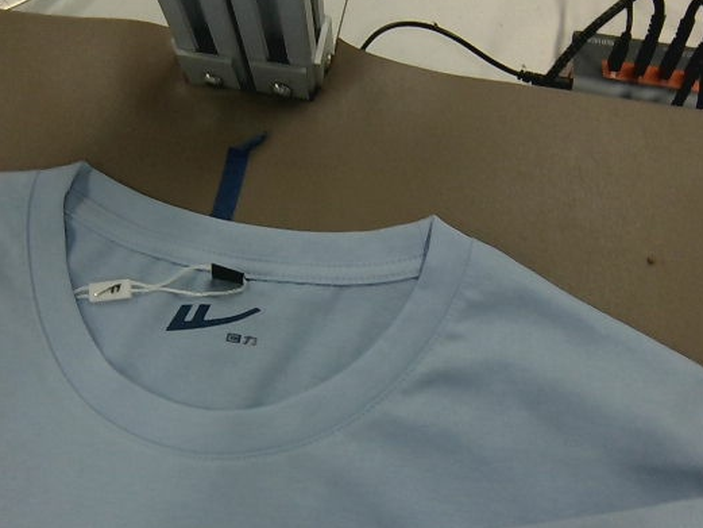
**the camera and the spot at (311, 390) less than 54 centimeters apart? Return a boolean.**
True

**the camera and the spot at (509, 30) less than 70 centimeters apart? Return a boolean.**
True

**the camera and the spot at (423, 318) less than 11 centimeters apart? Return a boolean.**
False

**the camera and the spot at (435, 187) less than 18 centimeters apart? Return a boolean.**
False

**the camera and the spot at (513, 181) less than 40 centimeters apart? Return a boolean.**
True

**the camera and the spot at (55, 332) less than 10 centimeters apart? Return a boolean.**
False

